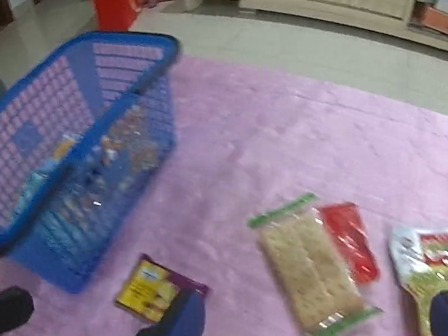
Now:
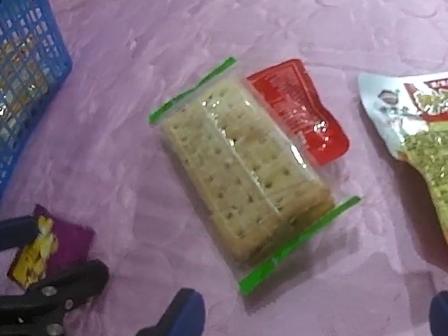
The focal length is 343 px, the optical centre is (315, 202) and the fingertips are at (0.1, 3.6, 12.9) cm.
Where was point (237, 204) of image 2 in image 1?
[310, 300]
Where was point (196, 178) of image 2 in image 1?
[284, 277]
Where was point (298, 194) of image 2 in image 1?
[347, 301]
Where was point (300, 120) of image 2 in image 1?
[351, 251]
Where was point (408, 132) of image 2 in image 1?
[414, 269]
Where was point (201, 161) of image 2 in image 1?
[289, 267]
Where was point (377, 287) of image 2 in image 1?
out of view
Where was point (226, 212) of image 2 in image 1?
[303, 303]
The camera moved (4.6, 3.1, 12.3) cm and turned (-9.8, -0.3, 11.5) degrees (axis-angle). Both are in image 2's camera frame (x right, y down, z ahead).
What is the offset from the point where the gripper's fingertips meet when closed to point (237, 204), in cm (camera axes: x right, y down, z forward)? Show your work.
Same point in image 1: (310, 300)
Lens distortion: small
Without the rotation = (310, 300) rotated by (9.8, 0.3, -11.5) degrees = (325, 238)
Parallax in x = 325 - 237 = 88 px
Pixels from centre = 325 - 315 = 10 px
Depth = (focal length * move right - pixels from centre * move ahead) / parallax = (343 * 4.6 - 10 * 12.3) / 88 = (1577.8 - 123) / 88 = 1454.8 / 88 = 16.5 cm
Right of the camera = (x - centre x) * depth / focal length = (237 - 315) * 16.5 / 343 = -3.8 cm
Down from the camera = (y - centre y) * depth / focal length = (204 - 202) * 16.5 / 343 = 0.1 cm
From the fingertips = (right, down, depth) - fingertips = (-3.8, 0.1, 16.5) - (0.1, 3.6, 12.9) = (-3.9, -3.5, 3.6) cm
Between the fingers? no
